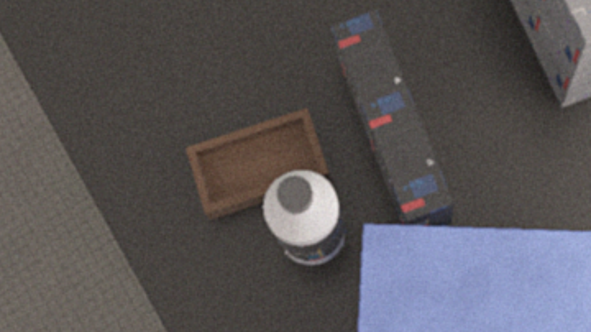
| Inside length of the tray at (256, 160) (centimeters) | 10.8 centimetres |
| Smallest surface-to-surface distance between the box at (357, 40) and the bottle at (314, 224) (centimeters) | 5.0 centimetres |
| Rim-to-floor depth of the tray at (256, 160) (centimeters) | 1.5 centimetres |
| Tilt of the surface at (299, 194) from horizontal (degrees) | 1° |
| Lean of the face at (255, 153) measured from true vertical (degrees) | 90° |
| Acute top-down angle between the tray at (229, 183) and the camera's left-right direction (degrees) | 17° |
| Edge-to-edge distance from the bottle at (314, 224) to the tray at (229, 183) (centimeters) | 1.1 centimetres |
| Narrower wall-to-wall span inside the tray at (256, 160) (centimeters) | 5.4 centimetres |
